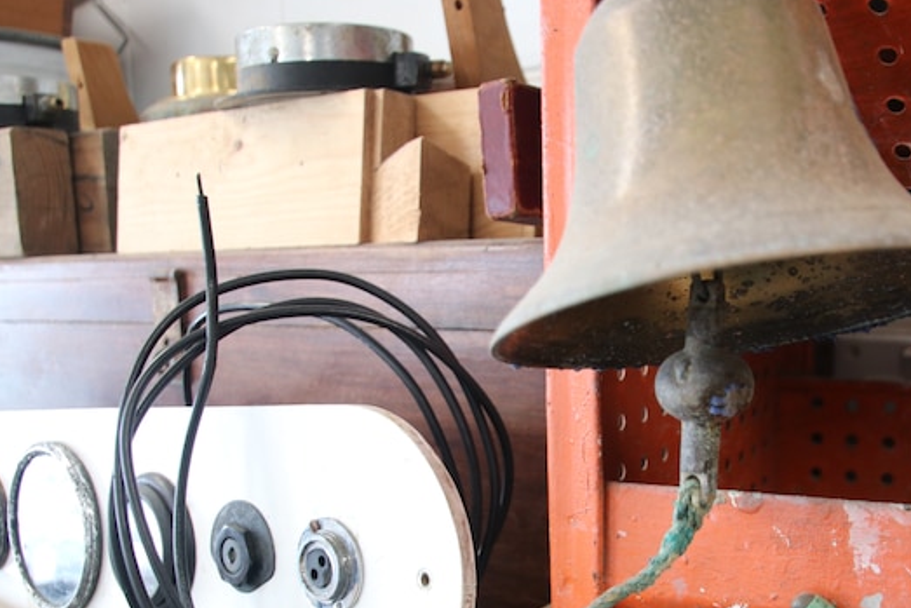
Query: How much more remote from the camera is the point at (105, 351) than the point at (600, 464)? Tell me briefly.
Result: The gap is 49.5 cm.
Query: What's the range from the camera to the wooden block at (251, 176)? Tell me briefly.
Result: Somewhere near 107.1 cm.
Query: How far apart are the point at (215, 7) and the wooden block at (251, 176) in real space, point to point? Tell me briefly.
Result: They're about 73.5 cm apart.
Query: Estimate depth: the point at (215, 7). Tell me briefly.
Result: Looks like 167.5 cm.
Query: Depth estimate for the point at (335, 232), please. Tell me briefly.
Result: Roughly 102.6 cm.
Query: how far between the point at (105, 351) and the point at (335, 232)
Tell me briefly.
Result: ~27.9 cm
